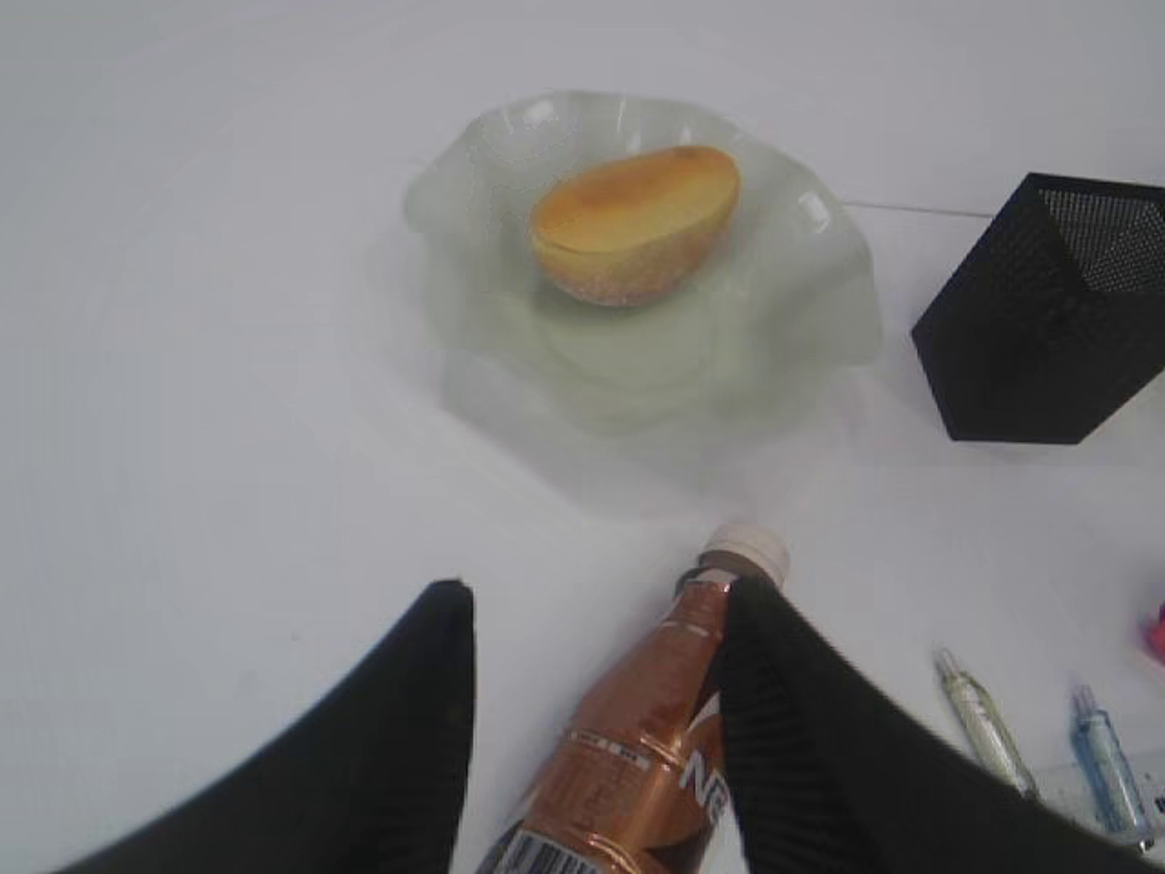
Prompt: Planning a pinch grasp on the bread: how wide is it in centimeters? Format: JSON
Response: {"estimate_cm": 6.5}

Prompt: Camera-to-brown plastic coffee bottle range in centimeters? Format: JSON
Response: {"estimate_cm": 25.7}

Prompt: How far would I have to move to get from the bread at pixel x=625, y=228 to the brown plastic coffee bottle at pixel x=628, y=800 in a straight line in centimeters? Format: JSON
Response: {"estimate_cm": 23.7}

